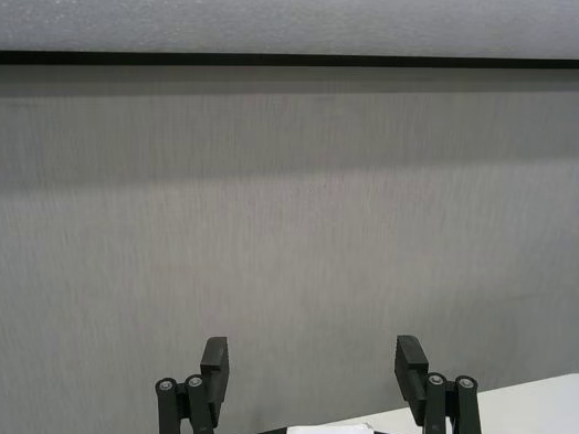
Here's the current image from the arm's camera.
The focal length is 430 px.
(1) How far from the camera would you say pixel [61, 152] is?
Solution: 44.1 centimeters
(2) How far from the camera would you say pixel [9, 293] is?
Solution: 47.7 centimeters
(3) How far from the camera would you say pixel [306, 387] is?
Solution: 63.0 centimeters
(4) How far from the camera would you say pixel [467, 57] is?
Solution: 48.5 centimeters
